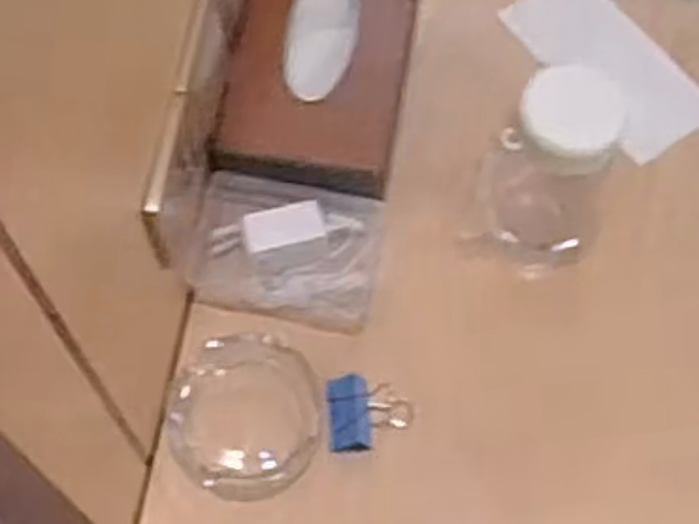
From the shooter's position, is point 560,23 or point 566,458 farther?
point 560,23

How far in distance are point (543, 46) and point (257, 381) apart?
0.370 m

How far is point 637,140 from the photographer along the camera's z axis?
2.795 feet

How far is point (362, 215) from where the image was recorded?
793 mm

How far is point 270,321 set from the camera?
2.525 feet

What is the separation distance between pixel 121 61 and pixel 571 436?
1.312ft

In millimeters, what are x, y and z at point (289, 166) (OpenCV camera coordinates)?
(-42, -67, 784)

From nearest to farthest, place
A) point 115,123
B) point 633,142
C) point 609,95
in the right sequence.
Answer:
point 609,95
point 115,123
point 633,142

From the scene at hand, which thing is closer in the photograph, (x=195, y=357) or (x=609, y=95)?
(x=609, y=95)

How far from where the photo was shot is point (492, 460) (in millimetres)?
778

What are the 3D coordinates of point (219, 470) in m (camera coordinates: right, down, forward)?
(-0.086, 0.138, 0.743)

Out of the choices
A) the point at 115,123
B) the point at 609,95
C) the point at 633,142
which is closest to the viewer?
the point at 609,95

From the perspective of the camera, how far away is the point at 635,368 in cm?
80.3

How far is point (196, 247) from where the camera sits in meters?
0.791

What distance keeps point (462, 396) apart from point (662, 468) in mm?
145

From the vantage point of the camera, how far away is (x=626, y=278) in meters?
0.809

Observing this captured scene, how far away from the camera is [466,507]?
2.541 ft

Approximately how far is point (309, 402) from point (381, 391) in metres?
0.048

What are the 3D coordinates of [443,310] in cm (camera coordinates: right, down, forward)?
(6.6, 3.4, 79.5)

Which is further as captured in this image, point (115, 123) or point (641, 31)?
point (641, 31)

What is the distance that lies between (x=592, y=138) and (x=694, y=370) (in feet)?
0.717

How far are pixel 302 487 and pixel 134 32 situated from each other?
32.2 centimetres

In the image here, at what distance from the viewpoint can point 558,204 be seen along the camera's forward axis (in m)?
0.820
